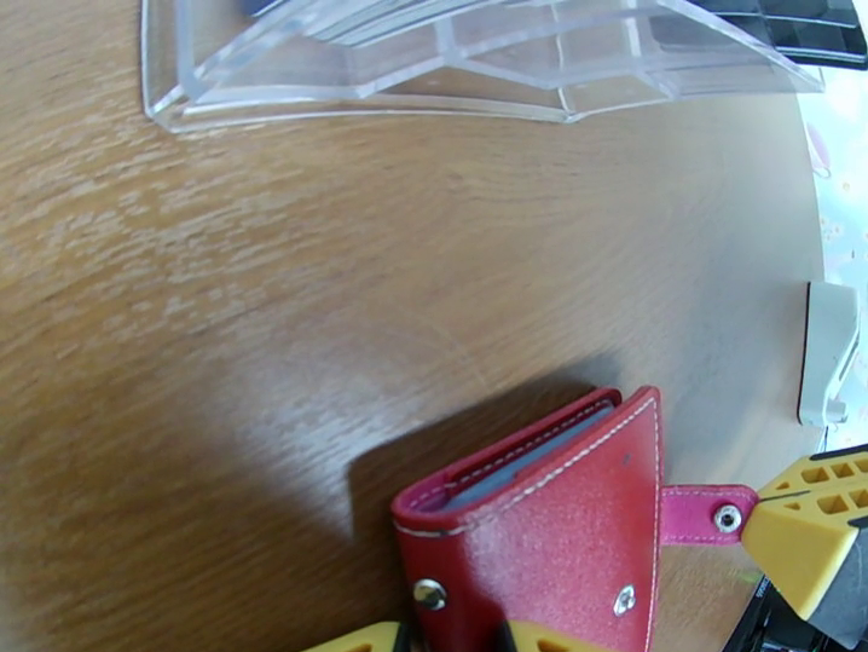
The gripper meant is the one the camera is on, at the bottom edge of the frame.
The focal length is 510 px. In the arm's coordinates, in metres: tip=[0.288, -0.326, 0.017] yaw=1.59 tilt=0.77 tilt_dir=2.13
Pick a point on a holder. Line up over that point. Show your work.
Holder: at (544, 544)
Where the gripper would land: (473, 632)
Gap right in the image ≈ 0.012 m
Gap up in the image ≈ 0.018 m
Image right, in the arm's axes = (cos(yaw), sin(yaw)) = (cos(1.59), sin(1.59)) = (-0.019, 1.000)
Image up, in the arm's axes = (-sin(yaw), cos(yaw)) = (-1.000, -0.019)
Move = gap right × image right + gap up × image up = 0.012 × (-0.019, 1.000) + 0.018 × (-1.000, -0.019) = (-0.018, 0.012) m
New position = tip + move = (0.288, -0.326) + (-0.018, 0.012) = (0.270, -0.314) m
Distance to move = √((-0.018)² + 0.012²) = 0.022 m
Lined up before moving (within 0.02 m)? 0.022 ≥ 0.02, so no
